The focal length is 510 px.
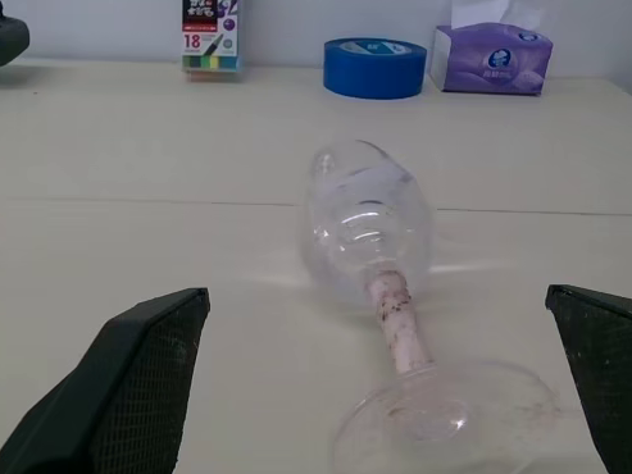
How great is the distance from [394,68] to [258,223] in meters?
0.32

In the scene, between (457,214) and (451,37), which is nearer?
(457,214)

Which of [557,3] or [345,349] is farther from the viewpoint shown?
[557,3]

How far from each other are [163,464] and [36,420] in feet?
0.07

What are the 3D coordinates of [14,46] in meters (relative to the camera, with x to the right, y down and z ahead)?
(-0.320, -0.202, 0.550)

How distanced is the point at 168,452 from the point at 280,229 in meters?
0.24

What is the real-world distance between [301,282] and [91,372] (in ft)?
0.66

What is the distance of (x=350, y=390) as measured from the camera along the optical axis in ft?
0.66

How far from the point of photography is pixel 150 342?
7.5 cm

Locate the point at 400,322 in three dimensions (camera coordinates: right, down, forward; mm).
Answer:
(36, 37, 216)

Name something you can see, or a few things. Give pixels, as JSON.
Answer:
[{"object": "wine glass", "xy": [385, 296]}]

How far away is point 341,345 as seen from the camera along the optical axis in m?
0.23

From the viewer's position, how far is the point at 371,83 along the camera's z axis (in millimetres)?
567

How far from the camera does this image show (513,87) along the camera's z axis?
60.6 centimetres

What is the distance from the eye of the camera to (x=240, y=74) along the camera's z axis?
0.64 meters

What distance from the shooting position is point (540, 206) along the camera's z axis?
1.161 feet

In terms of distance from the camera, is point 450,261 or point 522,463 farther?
point 450,261

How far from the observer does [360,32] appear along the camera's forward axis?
2.187ft
